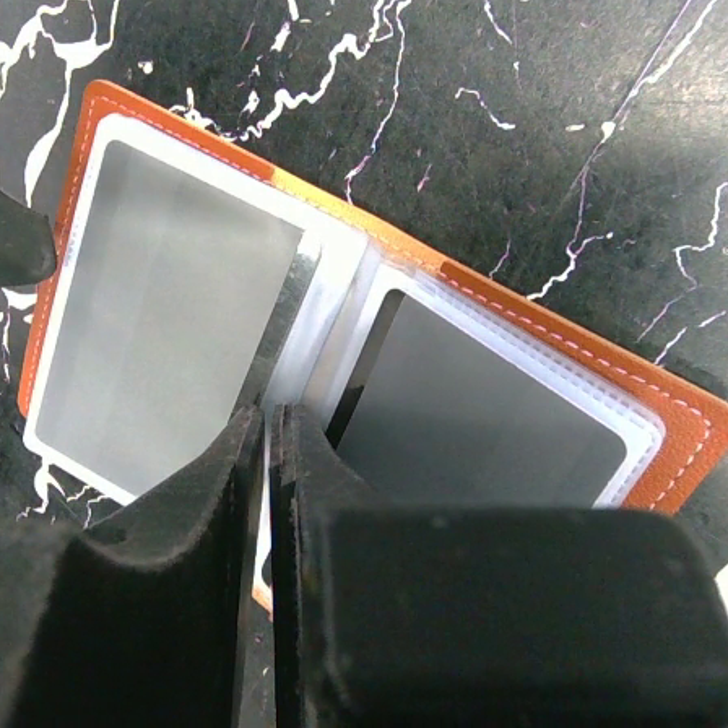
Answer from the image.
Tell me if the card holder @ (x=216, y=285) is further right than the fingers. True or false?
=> false
